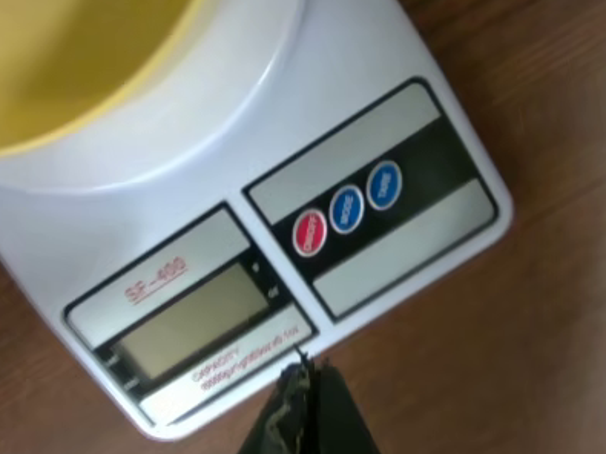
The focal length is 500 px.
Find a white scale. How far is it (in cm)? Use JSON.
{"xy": [223, 226], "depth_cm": 16.1}
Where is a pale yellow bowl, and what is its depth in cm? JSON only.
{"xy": [2, 34], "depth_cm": 13.5}
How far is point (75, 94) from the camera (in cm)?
12.7
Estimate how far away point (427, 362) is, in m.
0.19
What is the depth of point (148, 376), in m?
0.17
